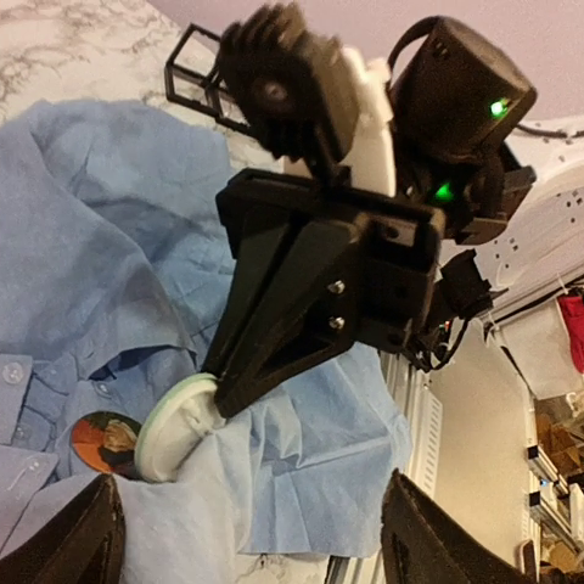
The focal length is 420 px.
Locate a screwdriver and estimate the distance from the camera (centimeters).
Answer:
not in this picture
Depth estimate for the disc near (172, 428), please.
Answer:
approx. 12.3 cm
